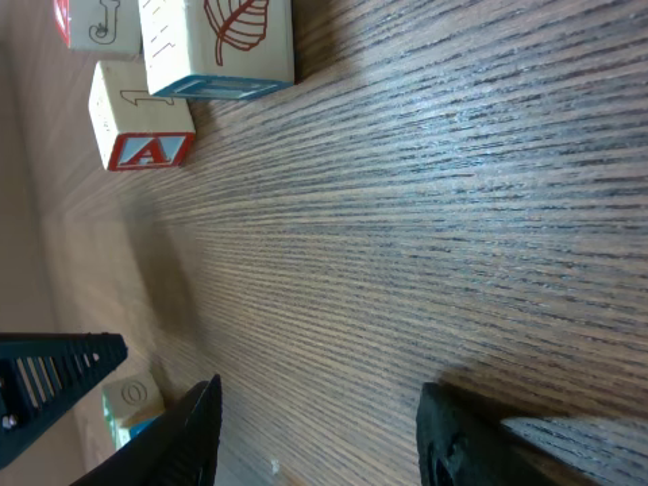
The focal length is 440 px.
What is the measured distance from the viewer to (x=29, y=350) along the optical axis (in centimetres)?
22.3

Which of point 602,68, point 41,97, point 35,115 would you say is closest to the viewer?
point 602,68

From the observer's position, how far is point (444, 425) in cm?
7.5

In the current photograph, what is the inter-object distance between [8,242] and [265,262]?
69.0 centimetres

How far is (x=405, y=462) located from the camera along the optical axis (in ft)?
0.346

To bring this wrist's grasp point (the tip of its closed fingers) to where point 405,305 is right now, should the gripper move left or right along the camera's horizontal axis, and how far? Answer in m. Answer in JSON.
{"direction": "right", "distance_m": 0.019}

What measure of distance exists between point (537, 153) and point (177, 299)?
0.186 meters

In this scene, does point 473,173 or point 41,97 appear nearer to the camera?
point 473,173

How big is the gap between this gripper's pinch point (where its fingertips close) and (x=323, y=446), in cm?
4.7

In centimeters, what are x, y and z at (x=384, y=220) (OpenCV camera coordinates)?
(1.3, -0.5, 9.7)

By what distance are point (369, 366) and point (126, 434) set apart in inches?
7.16

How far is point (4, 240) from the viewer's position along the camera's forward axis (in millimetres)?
654

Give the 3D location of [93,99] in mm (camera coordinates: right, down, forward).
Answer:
(-88, -55, 166)

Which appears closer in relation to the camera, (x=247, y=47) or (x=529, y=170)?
(x=529, y=170)

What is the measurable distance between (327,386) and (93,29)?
176 millimetres

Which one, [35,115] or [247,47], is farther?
[35,115]

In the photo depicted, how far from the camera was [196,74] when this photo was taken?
9.9cm

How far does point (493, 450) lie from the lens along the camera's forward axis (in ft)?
0.210

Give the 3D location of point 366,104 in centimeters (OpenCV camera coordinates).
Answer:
(0.9, -3.0, 9.5)

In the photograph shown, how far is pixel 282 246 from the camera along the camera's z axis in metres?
0.132

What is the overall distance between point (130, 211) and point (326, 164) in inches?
7.35

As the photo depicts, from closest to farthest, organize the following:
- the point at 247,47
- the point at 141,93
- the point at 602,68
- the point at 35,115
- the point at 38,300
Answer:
1. the point at 602,68
2. the point at 247,47
3. the point at 141,93
4. the point at 35,115
5. the point at 38,300

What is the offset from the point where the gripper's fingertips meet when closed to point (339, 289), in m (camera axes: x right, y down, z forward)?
(0.005, -0.023, 0.019)

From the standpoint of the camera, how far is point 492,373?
0.083 meters

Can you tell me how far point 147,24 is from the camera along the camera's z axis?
0.109 metres

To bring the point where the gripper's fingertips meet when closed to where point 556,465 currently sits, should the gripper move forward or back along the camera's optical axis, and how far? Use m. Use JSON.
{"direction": "back", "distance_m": 0.019}
